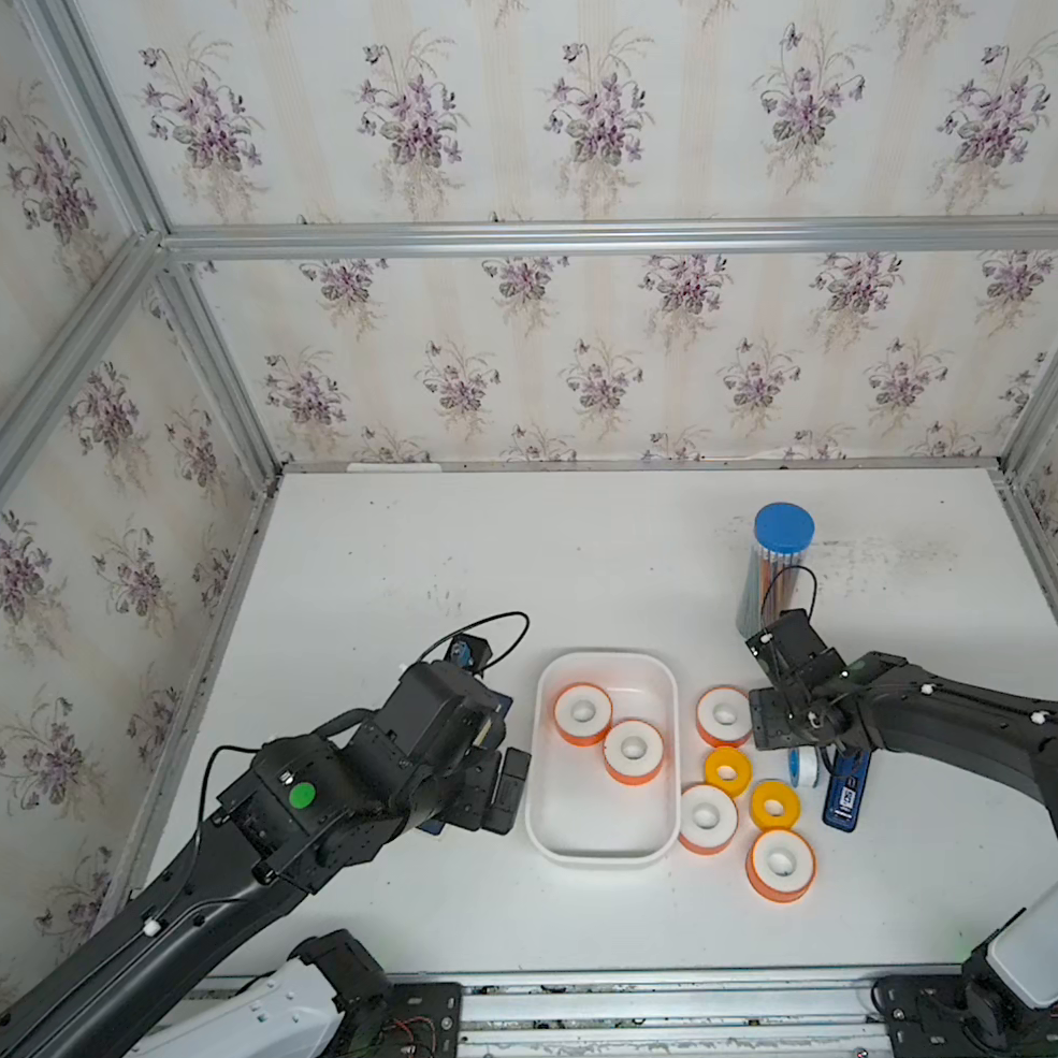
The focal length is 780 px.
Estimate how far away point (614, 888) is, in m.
0.831
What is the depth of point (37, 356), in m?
0.782
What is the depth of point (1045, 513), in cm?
121.8
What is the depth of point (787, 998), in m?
0.775
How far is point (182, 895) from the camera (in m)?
0.435
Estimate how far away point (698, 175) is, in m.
0.944
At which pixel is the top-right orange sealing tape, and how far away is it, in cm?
(633, 750), 92.6 cm
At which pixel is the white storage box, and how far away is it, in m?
(604, 755), 0.901 m
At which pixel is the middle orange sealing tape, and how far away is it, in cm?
(583, 712), 95.0 cm
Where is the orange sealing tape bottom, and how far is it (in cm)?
(781, 865), 84.5 cm
